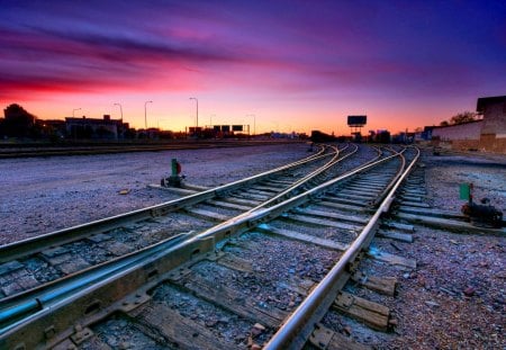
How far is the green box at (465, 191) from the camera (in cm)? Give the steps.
Opposite edges: (465, 182), (465, 200)
Actual size ≈ 29.4 cm
Size in pixels = 200 - 182 = 18 px
Focal length ≈ 280 px
Distance from the camera = focal length · actual size / size in pixels = 280 · 29.4 / 18 = 457.3 cm
